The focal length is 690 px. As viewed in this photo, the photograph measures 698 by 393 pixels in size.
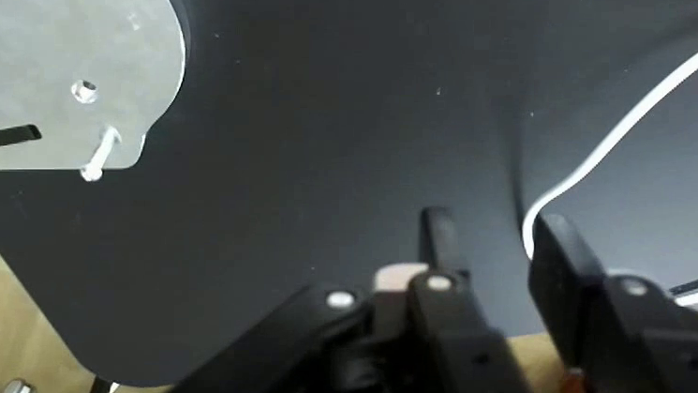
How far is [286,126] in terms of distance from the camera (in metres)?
0.46

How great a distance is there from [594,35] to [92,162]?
0.33m

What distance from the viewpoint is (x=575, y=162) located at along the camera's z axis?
475 millimetres

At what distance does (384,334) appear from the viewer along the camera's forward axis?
12.1 cm

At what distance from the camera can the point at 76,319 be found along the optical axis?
1.917 feet

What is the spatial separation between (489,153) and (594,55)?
0.10 m

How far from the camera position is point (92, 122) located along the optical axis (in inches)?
17.22

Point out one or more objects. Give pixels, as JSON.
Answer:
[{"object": "thin white cord", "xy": [641, 107]}]

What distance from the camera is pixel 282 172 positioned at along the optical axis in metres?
0.48

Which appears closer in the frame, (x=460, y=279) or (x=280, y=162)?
(x=460, y=279)

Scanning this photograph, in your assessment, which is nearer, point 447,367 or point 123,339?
point 447,367

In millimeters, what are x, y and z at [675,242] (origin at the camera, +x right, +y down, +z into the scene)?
(252, 35, 521)

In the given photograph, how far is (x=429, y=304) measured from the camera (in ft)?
0.40

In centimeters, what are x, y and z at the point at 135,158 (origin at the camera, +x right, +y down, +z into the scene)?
(-14.0, -2.5, 45.6)

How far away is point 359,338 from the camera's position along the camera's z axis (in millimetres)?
117

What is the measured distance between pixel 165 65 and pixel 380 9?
13.2 centimetres

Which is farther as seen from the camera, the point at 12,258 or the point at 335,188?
the point at 12,258

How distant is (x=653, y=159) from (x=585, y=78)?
0.09m
